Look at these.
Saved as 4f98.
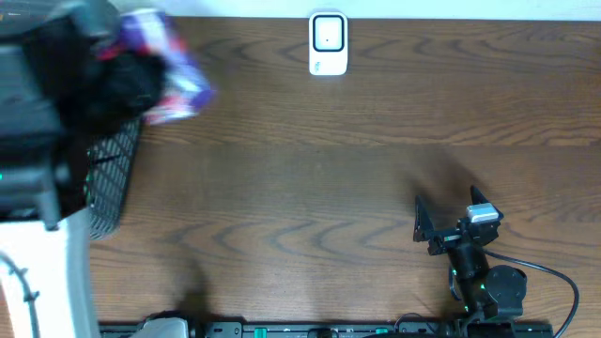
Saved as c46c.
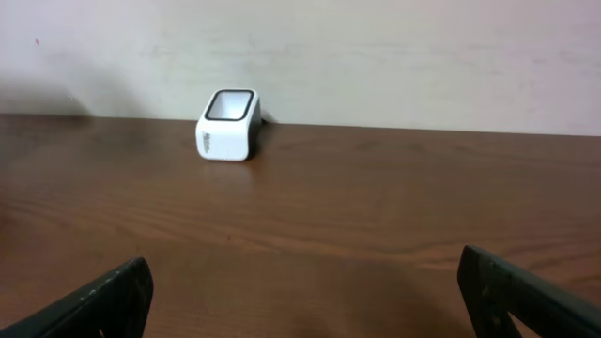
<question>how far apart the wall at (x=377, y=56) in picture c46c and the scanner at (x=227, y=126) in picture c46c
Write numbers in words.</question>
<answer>two hundred eighty-six millimetres</answer>
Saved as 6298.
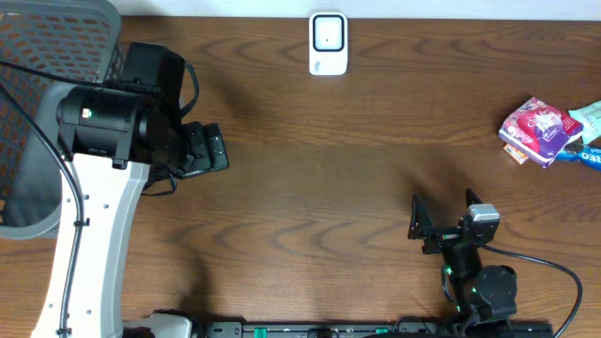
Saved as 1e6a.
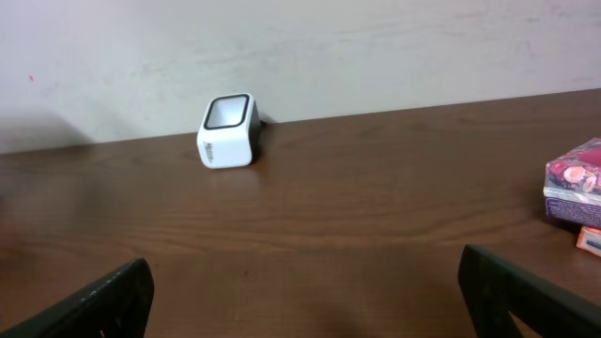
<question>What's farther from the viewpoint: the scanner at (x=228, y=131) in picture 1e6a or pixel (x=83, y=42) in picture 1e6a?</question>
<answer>pixel (x=83, y=42) in picture 1e6a</answer>
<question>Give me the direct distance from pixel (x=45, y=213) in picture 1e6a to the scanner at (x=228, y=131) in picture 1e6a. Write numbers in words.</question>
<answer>three hundred twenty millimetres</answer>
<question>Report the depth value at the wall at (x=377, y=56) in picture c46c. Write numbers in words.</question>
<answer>five hundred thirty-three millimetres</answer>
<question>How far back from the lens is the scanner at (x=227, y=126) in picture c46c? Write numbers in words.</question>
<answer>four hundred seventy-six millimetres</answer>
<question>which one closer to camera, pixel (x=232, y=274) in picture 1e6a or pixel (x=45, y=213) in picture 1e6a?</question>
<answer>pixel (x=232, y=274) in picture 1e6a</answer>
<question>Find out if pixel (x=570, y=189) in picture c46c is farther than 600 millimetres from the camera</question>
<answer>no</answer>
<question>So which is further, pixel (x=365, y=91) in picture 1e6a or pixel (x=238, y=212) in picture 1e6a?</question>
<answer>pixel (x=365, y=91) in picture 1e6a</answer>
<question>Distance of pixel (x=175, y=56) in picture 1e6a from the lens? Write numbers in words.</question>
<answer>five hundred sixty-two millimetres</answer>
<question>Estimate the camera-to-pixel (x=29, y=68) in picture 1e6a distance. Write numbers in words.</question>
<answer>six hundred nine millimetres</answer>
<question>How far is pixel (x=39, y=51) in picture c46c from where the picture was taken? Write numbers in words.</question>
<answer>six hundred fifty-one millimetres</answer>
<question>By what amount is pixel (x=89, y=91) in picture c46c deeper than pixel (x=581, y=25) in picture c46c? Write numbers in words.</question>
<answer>two hundred twenty millimetres</answer>
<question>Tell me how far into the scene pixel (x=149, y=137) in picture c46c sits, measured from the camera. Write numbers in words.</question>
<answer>five hundred ninety-four millimetres</answer>
